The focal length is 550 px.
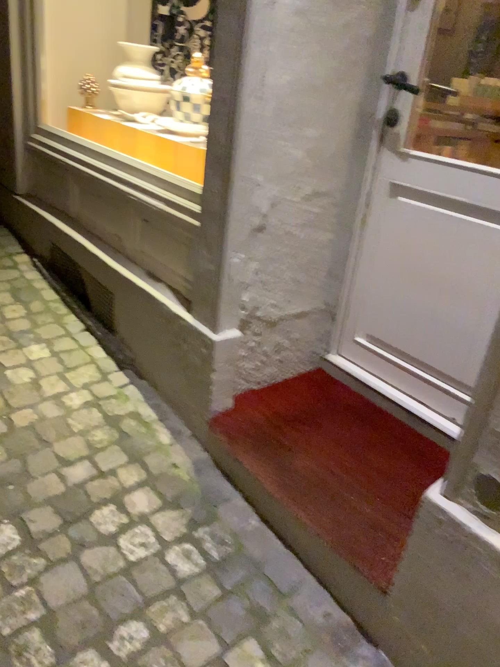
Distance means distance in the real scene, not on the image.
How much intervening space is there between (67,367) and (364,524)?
1163 millimetres

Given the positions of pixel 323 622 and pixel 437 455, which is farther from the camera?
pixel 437 455

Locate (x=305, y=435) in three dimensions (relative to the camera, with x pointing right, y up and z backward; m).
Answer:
(0.17, -0.33, -1.69)

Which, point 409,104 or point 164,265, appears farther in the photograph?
point 164,265

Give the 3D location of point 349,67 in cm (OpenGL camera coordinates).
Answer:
(28, 72, -155)

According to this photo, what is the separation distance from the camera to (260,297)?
5.61ft

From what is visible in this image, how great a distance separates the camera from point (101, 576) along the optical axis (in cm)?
133

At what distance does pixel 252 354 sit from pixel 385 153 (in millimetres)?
755

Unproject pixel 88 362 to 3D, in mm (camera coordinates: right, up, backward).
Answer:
(-585, -131, -2021)

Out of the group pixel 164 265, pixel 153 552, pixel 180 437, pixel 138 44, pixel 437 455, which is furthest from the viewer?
pixel 138 44

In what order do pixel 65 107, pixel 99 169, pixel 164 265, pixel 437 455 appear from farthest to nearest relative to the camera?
1. pixel 65 107
2. pixel 99 169
3. pixel 164 265
4. pixel 437 455

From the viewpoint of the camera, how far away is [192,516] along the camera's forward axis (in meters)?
1.52

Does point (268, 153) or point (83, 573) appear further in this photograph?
point (268, 153)

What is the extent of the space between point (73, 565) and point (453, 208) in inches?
54.7

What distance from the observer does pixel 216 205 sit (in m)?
1.52

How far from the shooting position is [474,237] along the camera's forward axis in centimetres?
153

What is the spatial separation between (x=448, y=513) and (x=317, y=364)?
0.99 metres

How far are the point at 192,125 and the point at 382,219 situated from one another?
79 cm

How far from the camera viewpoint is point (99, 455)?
1656 millimetres

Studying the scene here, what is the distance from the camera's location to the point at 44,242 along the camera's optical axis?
261 cm

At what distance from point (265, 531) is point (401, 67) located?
1381mm

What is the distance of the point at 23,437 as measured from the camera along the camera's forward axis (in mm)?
1674

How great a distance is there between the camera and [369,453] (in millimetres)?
1635
